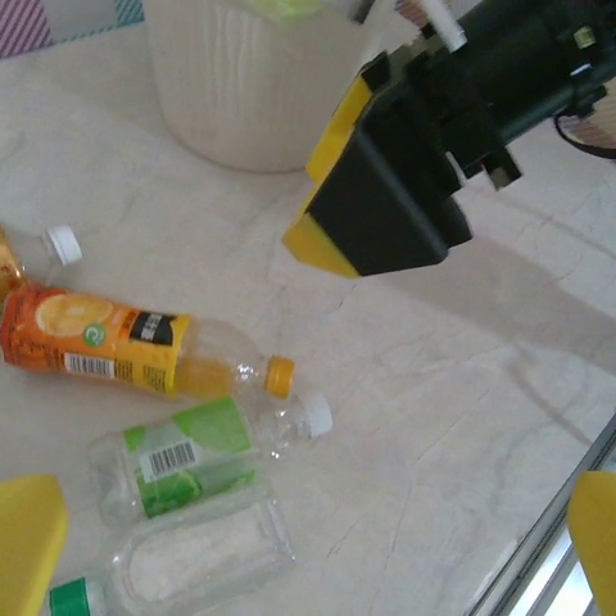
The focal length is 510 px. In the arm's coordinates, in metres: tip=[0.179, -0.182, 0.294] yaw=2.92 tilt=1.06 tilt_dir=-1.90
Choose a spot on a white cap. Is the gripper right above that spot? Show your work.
White cap: pixel (60, 236)
Going straight down, the gripper lands at: (241, 601)
Offset right in the picture ≈ -0.159 m
Offset up in the picture ≈ 0.246 m
Picture right, in the arm's axes = (cos(yaw), sin(yaw)) = (cos(2.92), sin(2.92)) = (-0.976, 0.220)
Picture up, in the arm's axes = (-sin(yaw), cos(yaw)) = (-0.220, -0.976)
Move = offset right · picture right + offset up · picture up = -0.159 · (-0.976, 0.220) + 0.246 · (-0.220, -0.976) = (0.101, -0.275) m
Target = tip + move = (0.179, -0.182) + (0.101, -0.275) = (0.280, -0.457) m
Length of the move = √(0.101² + (-0.275)²) = 0.293 m
Lined up (within 0.02 m)? 0.293 ≥ 0.02, so no
